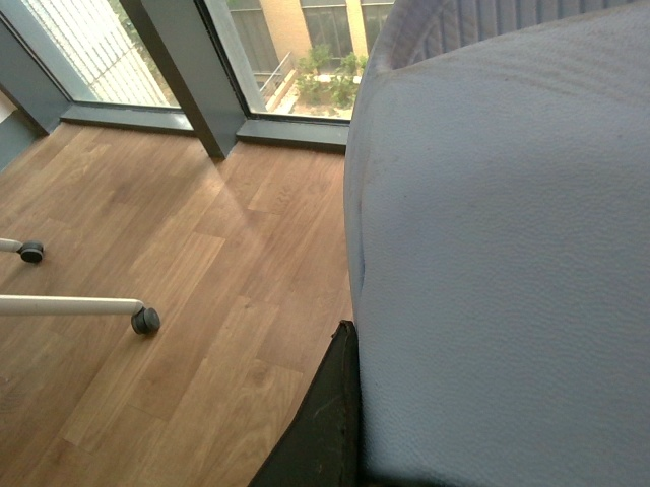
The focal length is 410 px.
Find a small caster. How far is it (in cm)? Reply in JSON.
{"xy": [145, 322], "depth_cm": 84.5}
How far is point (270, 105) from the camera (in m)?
1.199
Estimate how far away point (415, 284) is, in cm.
7.0
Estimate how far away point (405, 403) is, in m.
0.067
